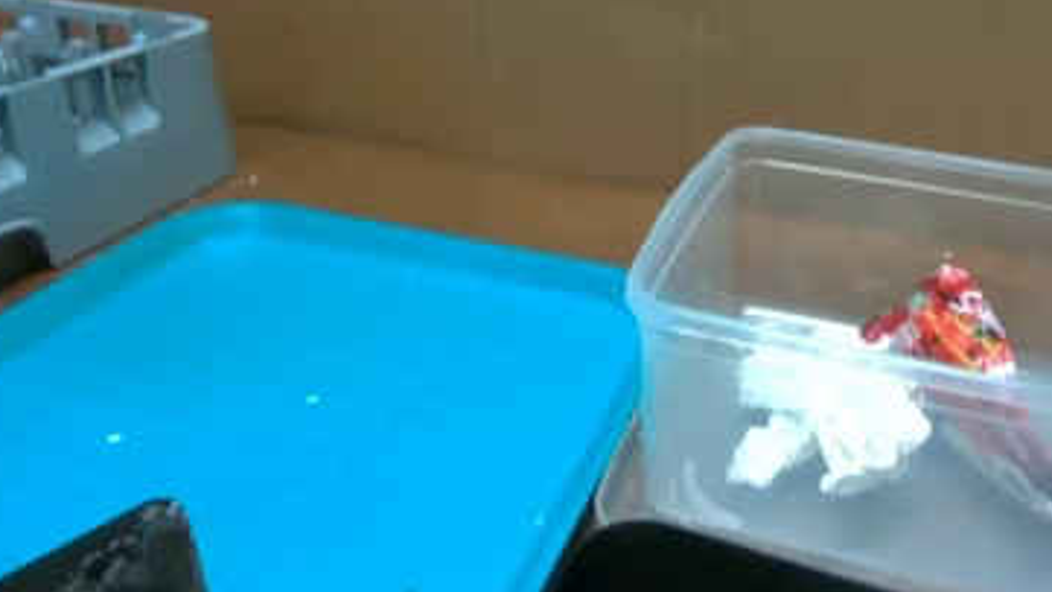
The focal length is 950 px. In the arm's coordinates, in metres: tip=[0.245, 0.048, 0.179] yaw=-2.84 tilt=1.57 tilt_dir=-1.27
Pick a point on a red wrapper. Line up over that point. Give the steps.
Red wrapper: pixel (936, 328)
Going straight down, the gripper lands: below the picture
Gap right in the picture ≈ 0.136 m
Gap up in the picture ≈ 0.293 m
Picture right, in the arm's axes = (cos(yaw), sin(yaw)) = (cos(-2.84), sin(-2.84)) = (-0.955, -0.297)
Picture up, in the arm's axes = (-sin(yaw), cos(yaw)) = (0.297, -0.955)
Move = gap right * picture right + gap up * picture up = 0.136 * (-0.955, -0.297) + 0.293 * (0.297, -0.955) = (-0.043, -0.320) m
New position = tip + move = (0.245, 0.048) + (-0.043, -0.320) = (0.202, -0.272) m
Distance to move = sqrt((-0.043)^2 + (-0.320)^2) = 0.323 m
Lined up before moving (within 0.02 m)? 0.323 >= 0.02, so no
